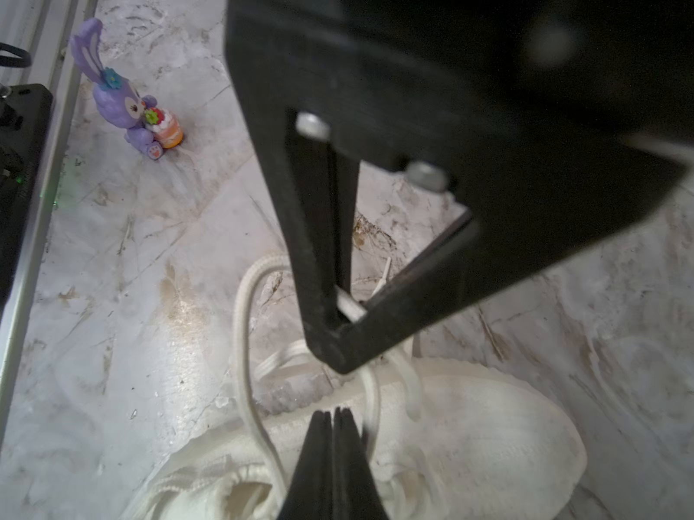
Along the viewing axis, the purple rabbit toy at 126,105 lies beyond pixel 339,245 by 139 millimetres.
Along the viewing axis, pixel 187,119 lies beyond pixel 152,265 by 49 millimetres.
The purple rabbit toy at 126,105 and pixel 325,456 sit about 262 millimetres from each other.
